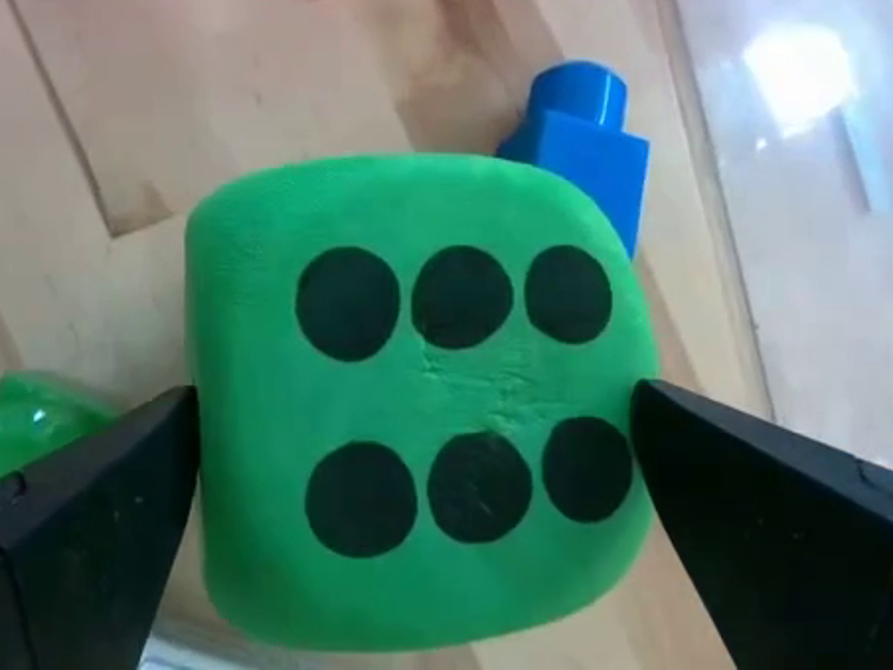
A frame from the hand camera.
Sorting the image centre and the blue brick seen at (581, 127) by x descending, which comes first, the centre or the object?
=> The object.
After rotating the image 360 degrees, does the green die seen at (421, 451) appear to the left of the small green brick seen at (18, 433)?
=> No.
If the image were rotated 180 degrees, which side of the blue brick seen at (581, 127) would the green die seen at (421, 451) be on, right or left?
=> Right.
